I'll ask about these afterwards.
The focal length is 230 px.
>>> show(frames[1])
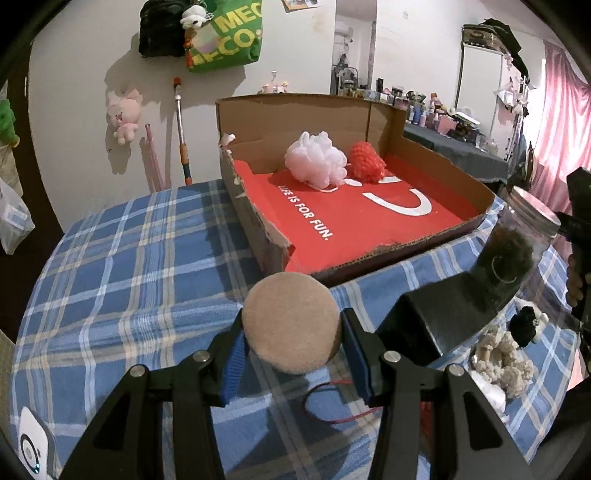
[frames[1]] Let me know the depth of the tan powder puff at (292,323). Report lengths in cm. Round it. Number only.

10

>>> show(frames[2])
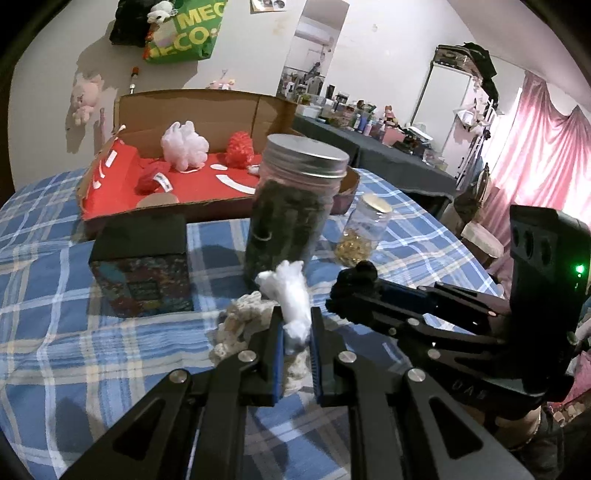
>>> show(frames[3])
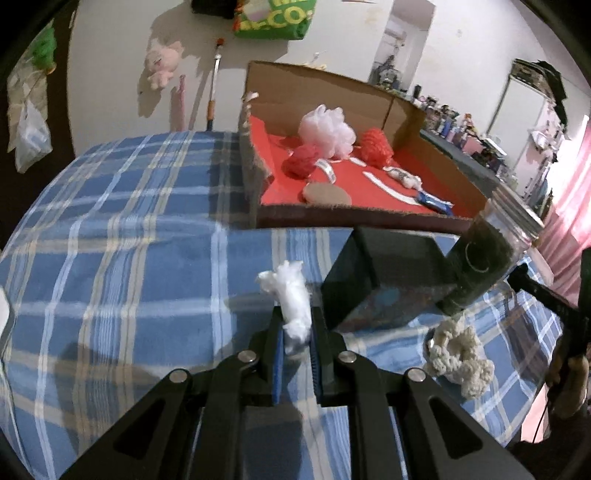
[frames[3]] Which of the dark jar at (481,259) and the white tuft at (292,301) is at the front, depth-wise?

white tuft

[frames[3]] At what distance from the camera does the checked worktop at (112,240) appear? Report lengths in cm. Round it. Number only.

15

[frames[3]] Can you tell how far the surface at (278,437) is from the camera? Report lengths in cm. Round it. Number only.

10

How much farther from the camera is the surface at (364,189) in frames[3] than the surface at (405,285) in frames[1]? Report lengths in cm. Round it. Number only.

10

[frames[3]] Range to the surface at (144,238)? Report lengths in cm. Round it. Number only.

16

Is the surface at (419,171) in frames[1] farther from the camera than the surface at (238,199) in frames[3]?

Yes

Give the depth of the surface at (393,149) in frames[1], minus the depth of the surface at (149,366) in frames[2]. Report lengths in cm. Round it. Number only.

30

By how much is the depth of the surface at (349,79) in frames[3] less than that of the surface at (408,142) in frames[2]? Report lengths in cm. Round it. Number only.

106

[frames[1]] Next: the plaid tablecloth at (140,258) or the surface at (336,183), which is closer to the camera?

plaid tablecloth at (140,258)

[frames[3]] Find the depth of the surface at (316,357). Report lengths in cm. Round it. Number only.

8

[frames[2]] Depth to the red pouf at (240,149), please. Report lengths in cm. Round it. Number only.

37

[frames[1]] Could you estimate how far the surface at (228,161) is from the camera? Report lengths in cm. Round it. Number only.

23

